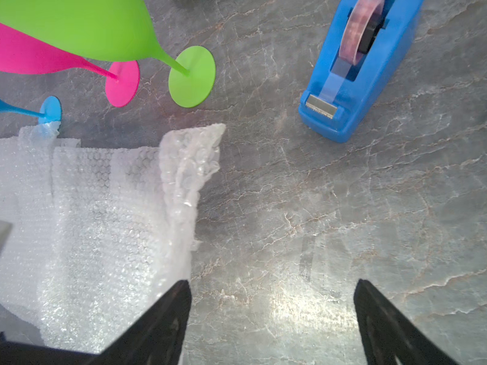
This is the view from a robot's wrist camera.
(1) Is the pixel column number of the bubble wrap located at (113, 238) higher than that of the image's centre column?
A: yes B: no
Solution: B
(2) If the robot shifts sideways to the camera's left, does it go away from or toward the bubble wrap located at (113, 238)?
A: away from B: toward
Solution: B
